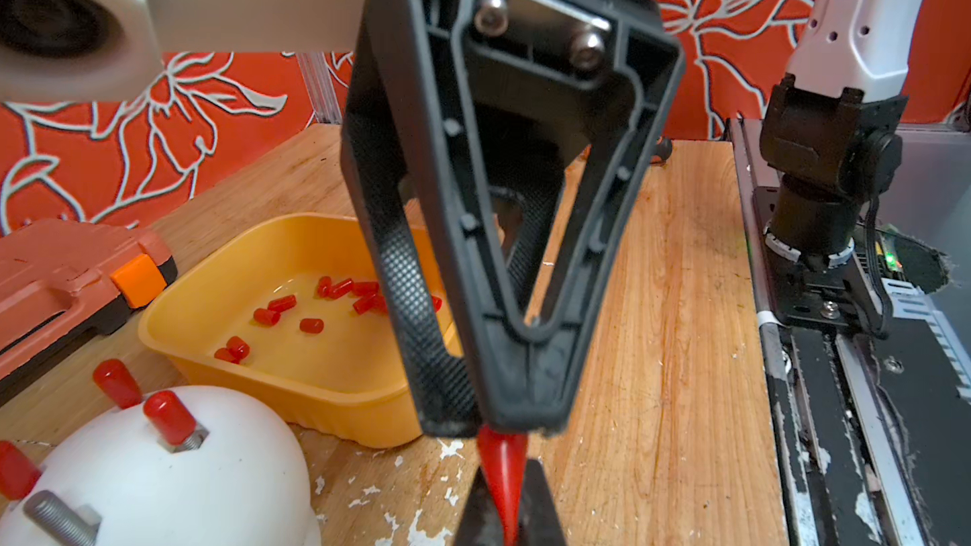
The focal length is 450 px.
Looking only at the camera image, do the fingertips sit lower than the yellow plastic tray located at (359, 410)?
Yes
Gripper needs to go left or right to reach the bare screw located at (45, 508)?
Left
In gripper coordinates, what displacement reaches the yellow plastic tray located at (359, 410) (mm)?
86 mm to the left, 118 mm down and 127 mm forward
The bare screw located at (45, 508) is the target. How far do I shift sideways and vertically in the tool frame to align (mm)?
152 mm to the left and 56 mm down
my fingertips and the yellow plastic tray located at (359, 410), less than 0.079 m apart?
No
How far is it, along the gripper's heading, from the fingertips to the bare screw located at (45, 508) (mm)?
32 mm
